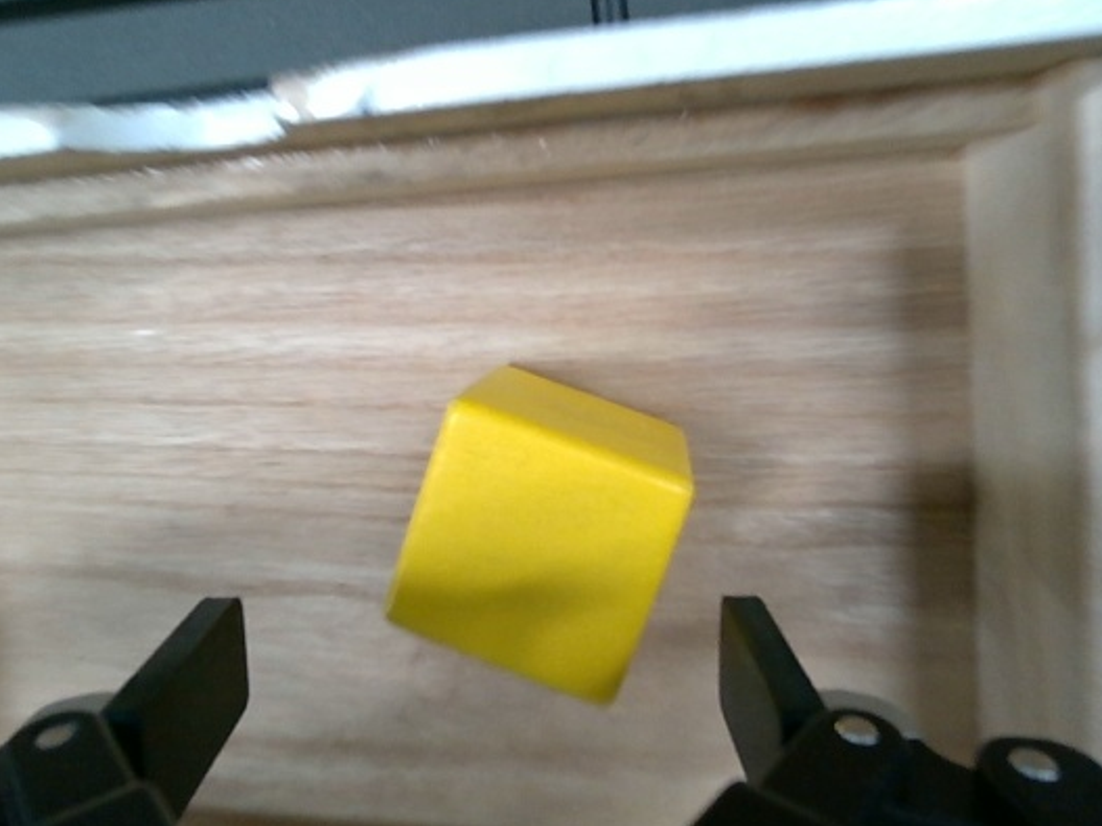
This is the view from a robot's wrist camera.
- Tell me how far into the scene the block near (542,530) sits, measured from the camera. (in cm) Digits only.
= 17
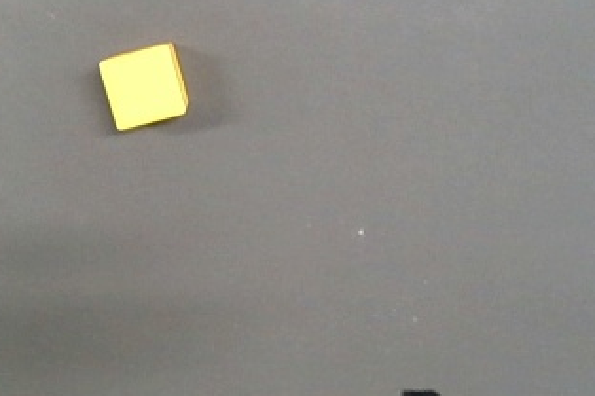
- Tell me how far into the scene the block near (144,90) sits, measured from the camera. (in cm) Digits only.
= 51
